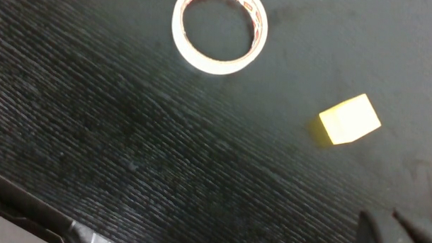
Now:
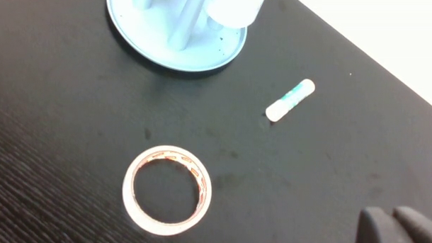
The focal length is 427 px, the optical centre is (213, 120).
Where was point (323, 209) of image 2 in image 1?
[393, 40]
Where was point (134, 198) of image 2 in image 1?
[185, 35]
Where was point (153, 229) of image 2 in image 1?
[207, 69]
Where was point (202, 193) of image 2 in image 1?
[258, 29]
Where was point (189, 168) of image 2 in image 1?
[242, 3]
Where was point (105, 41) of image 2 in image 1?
out of view
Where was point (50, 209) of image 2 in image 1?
[101, 50]
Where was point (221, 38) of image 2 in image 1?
out of view
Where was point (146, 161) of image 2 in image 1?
out of view
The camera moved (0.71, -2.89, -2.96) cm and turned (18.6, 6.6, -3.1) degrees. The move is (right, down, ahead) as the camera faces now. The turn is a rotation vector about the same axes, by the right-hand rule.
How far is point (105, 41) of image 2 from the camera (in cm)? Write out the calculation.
Match in image 1: out of view, so can't triangulate
Depth ≈ 51.8 cm
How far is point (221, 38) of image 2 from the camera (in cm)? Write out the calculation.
Match in image 1: out of view, so can't triangulate
Depth ≈ 57.8 cm
